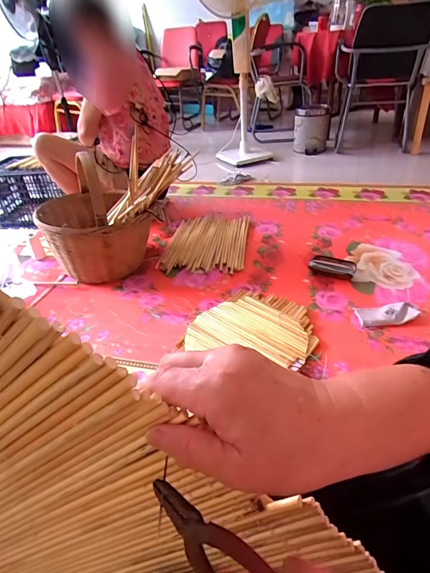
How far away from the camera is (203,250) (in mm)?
1455

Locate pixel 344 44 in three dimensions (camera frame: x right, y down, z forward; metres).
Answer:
(0.697, -1.308, 1.972)

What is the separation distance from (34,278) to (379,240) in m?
1.375

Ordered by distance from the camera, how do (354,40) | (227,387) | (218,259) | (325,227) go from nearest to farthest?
1. (227,387)
2. (218,259)
3. (325,227)
4. (354,40)

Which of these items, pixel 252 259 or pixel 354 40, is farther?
pixel 354 40

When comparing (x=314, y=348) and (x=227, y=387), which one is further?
(x=314, y=348)

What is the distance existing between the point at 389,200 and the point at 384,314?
95.2 cm

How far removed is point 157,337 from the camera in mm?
1103

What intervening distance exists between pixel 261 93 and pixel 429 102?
3.427 feet

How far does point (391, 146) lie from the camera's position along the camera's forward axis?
2390mm

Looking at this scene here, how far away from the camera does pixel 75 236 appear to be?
1182mm

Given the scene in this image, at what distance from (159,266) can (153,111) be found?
2.145 ft

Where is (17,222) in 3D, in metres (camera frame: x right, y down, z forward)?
(-0.973, -0.313, 1.799)

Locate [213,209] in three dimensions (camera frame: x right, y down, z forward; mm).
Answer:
(-7, -399, 1894)

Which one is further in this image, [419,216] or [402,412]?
[419,216]

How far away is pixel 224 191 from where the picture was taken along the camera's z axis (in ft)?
6.541

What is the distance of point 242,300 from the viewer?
117.5cm

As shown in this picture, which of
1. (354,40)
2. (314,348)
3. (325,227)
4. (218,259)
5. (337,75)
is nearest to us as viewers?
(314,348)

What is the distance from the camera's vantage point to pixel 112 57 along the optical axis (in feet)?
4.299

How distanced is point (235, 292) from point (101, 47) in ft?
3.257

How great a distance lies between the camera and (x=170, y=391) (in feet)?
0.654

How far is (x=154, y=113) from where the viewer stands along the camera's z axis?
1.518 metres

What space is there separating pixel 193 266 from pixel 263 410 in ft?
3.980
